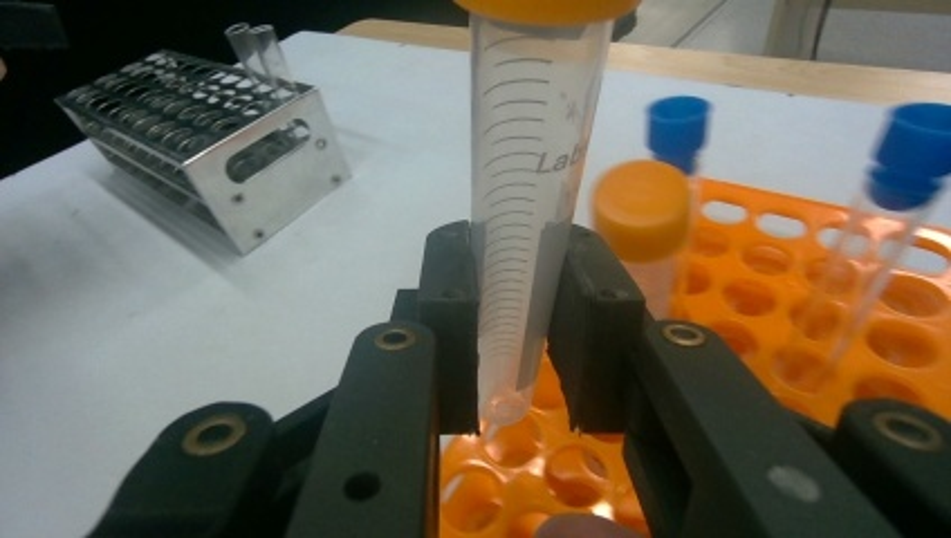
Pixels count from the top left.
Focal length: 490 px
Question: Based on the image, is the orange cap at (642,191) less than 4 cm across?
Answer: yes

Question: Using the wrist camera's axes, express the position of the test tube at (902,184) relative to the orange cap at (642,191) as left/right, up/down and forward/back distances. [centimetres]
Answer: 5.9 right, 0.3 up, 0.6 forward

